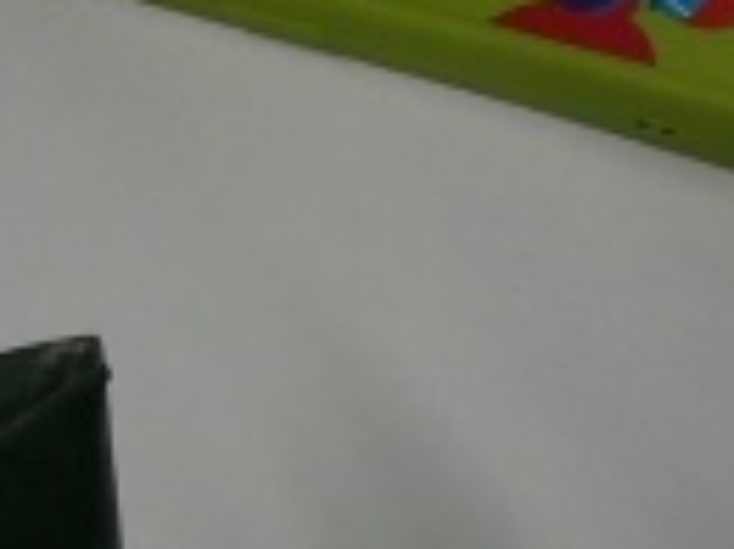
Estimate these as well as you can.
please estimate depth for the surface at (x=193, y=182)
Measure in mm. Return JSON. Answer: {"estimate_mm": 200}
Is the gap between the camera and the surface at (x=148, y=523) smaller than 100mm? Return JSON. Answer: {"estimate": false}
is the surface at (x=546, y=86) nearer to camera compared to the surface at (x=714, y=389)
Return JSON. Answer: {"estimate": false}
What depth would a depth sensor at the camera report for the surface at (x=367, y=271)? Measure in mm. Return JSON. Answer: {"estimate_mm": 183}
Give me the range from the camera to the surface at (x=148, y=501). Measure in mm. Return JSON. Answer: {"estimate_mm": 170}
In this picture, how far from the camera is the surface at (x=378, y=534)? Measure in mm. Return JSON. Answer: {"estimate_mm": 159}
